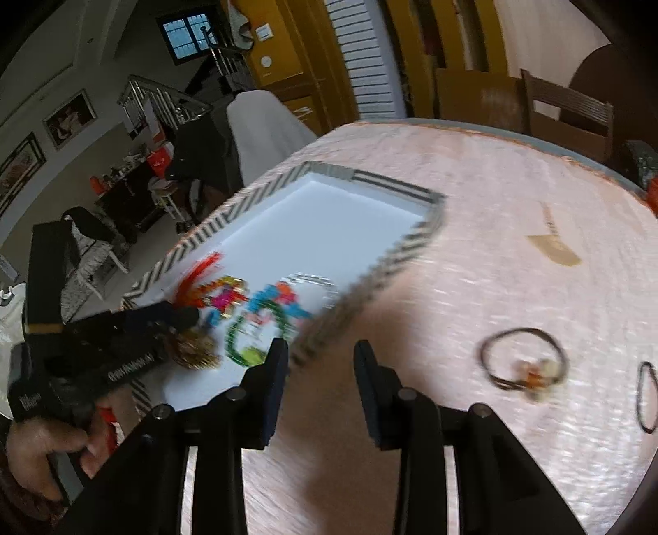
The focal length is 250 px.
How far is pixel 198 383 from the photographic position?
0.191 m

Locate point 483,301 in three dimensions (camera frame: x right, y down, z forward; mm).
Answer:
(132, 16, 170)

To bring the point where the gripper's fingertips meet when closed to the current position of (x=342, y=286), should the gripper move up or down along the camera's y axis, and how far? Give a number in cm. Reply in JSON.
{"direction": "up", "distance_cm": 3.2}

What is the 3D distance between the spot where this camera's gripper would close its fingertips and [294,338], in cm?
7.1

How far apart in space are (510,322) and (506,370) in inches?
1.59

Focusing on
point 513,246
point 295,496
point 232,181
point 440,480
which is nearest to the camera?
point 440,480

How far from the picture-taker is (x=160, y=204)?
2.700 meters

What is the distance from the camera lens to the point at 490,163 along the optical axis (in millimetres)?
296

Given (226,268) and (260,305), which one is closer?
(260,305)

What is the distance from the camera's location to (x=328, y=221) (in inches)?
11.35

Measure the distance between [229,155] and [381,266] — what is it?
902 millimetres

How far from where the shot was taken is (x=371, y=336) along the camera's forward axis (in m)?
0.182

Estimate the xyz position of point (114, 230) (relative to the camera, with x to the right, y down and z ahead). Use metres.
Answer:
(-2.601, -0.655, 2.401)

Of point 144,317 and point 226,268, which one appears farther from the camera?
point 226,268

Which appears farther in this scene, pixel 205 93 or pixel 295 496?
pixel 205 93

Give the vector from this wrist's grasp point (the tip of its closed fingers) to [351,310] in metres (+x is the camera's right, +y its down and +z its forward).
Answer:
(0.024, -0.015, 0.055)

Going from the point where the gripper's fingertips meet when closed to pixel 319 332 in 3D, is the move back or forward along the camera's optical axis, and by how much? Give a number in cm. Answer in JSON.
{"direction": "forward", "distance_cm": 3.9}

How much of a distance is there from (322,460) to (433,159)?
415 millimetres

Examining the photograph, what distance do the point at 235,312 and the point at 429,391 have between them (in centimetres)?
18.2

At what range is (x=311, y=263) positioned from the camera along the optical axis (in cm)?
24.9

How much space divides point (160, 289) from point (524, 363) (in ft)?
1.312

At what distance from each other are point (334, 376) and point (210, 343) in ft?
0.400

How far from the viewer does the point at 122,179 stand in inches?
90.78

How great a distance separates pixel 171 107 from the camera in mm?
1765

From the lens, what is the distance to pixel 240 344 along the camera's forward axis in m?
0.207

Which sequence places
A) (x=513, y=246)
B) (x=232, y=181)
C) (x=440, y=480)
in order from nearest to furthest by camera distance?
(x=440, y=480)
(x=513, y=246)
(x=232, y=181)

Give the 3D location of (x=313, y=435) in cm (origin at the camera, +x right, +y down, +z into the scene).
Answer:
(-0.3, 10.1, 14.4)
